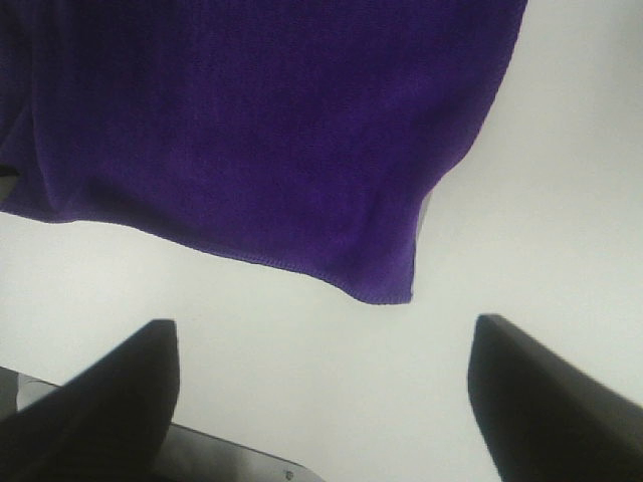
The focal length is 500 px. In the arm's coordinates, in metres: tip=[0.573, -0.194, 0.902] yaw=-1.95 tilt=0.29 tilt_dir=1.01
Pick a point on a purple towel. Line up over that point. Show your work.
Purple towel: at (273, 133)
Going straight down, the gripper lands at: (399, 196)
Gap right in the image ≈ -0.068 m
Gap up in the image ≈ 0.031 m
Image right, in the arm's axes = (cos(yaw), sin(yaw)) = (cos(-1.95), sin(-1.95)) = (-0.370, -0.929)
Image up, in the arm's axes = (-sin(yaw), cos(yaw)) = (0.929, -0.370)
Move = gap right * image right + gap up * image up = -0.068 * (-0.370, -0.929) + 0.031 * (0.929, -0.370) = (0.054, 0.052) m
New position = tip + move = (0.573, -0.194) + (0.054, 0.052) = (0.627, -0.142) m
Distance to move = sqrt(0.054^2 + 0.052^2) = 0.075 m
Lined up before the move (within 0.02 m)? 0.075 >= 0.02, so no
